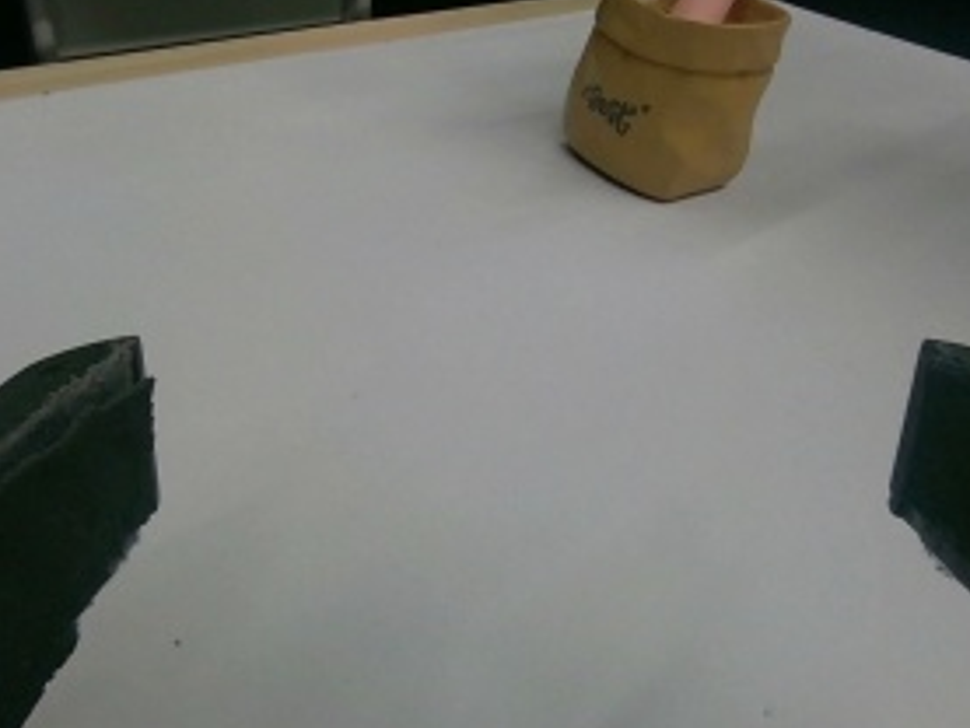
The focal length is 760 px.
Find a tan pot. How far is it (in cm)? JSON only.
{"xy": [670, 82], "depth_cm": 30.0}
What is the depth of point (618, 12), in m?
0.308
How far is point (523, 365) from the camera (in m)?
0.238
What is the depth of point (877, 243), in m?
0.327
